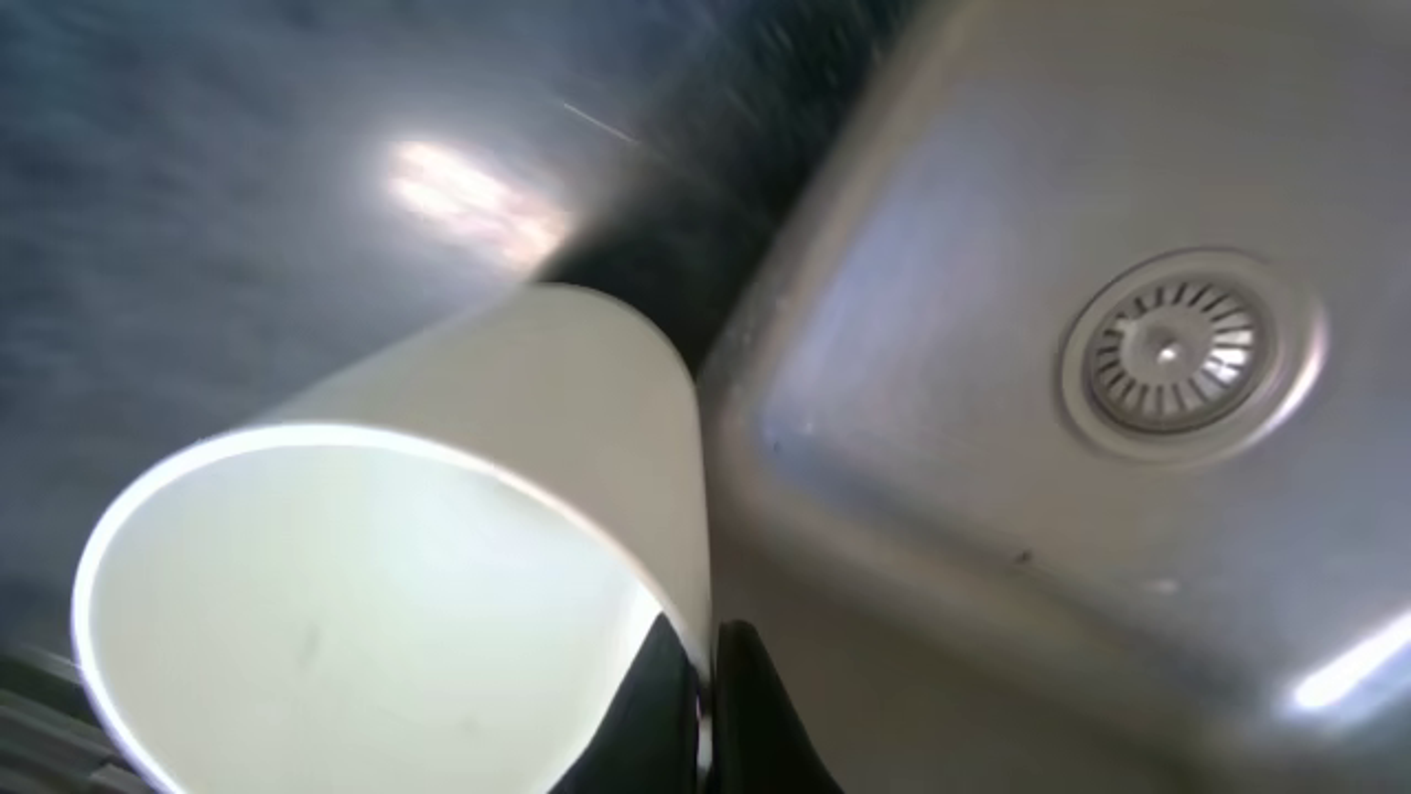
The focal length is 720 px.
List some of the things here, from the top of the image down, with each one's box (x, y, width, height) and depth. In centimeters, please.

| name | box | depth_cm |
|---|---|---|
| stainless steel sink | [703, 0, 708, 792] | 16.2 |
| metal sink strainer | [1060, 251, 263, 210] | 15.9 |

